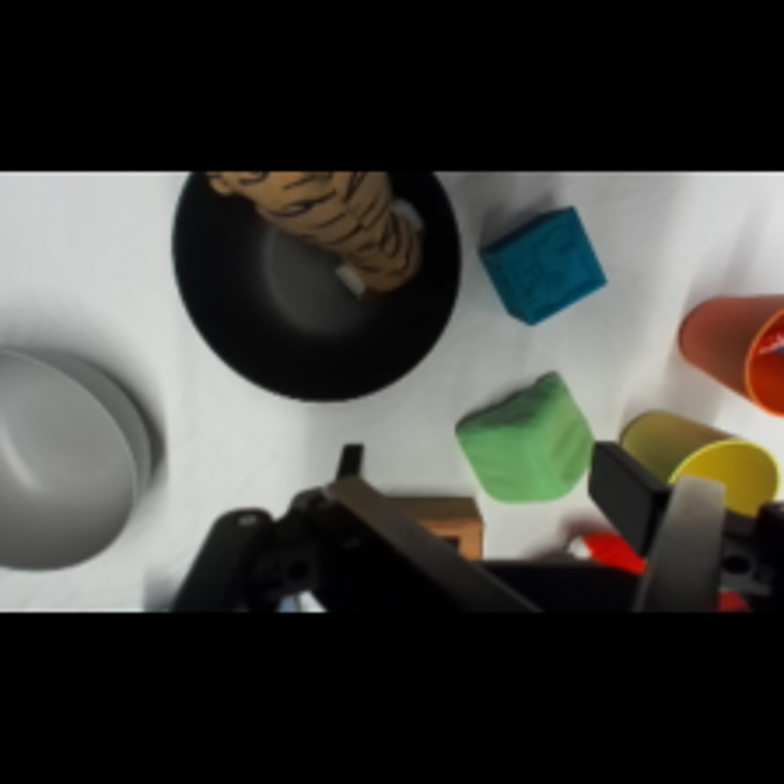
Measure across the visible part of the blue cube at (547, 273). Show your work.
Real size: about 5.5 cm
Edge pixels: (526, 229), (563, 305)
Size in the image = sqrt((563 - 526)^2 + (305 - 229)^2) = 85 px
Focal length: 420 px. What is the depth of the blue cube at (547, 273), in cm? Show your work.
Distance from the camera = focal length * real size / size in the image = 420 * 5.5 / 85 = 27.2 cm
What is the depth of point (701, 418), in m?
0.362
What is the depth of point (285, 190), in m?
0.215
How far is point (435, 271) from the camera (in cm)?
28.3
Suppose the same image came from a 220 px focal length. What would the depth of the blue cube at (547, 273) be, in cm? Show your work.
Distance from the camera = focal length * real size / size in the image = 220 * 5.5 / 85 = 14.2 cm
